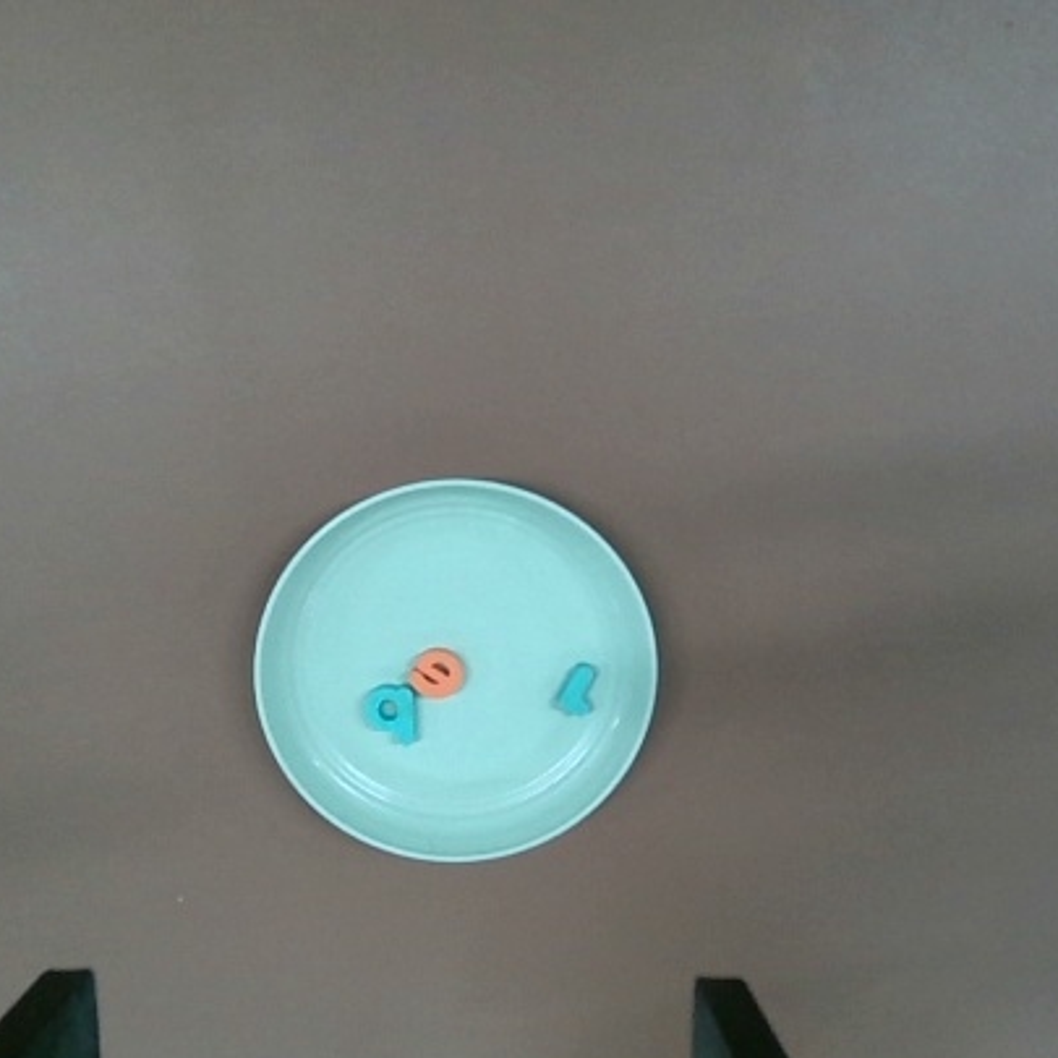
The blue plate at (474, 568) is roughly 198 mm across.
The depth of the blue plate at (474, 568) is 504 mm.
